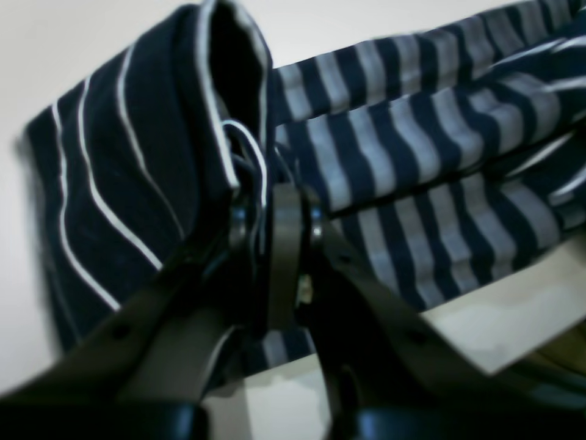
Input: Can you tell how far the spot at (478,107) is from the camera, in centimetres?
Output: about 22.5 cm
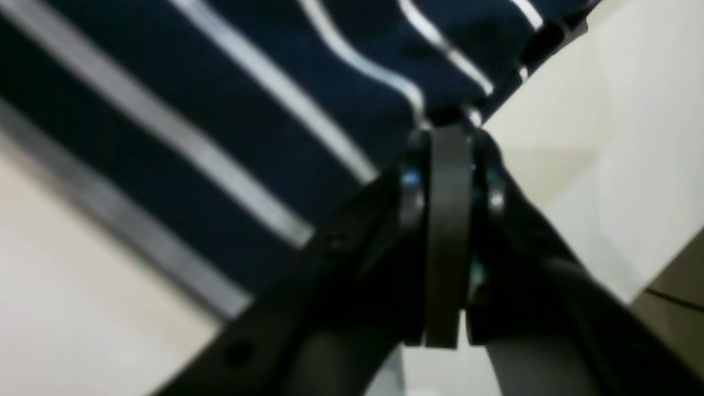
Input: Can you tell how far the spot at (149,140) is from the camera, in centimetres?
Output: about 17.4 cm
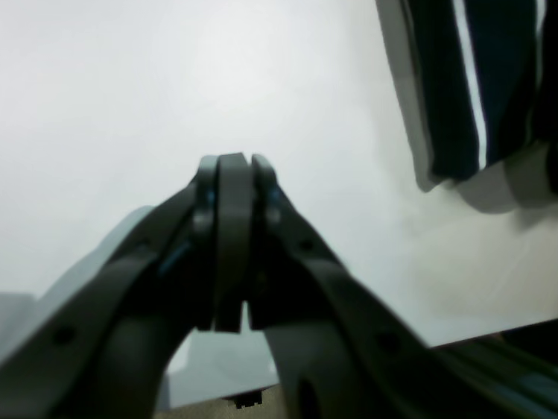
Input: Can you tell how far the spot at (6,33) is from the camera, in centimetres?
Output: about 14.1 cm
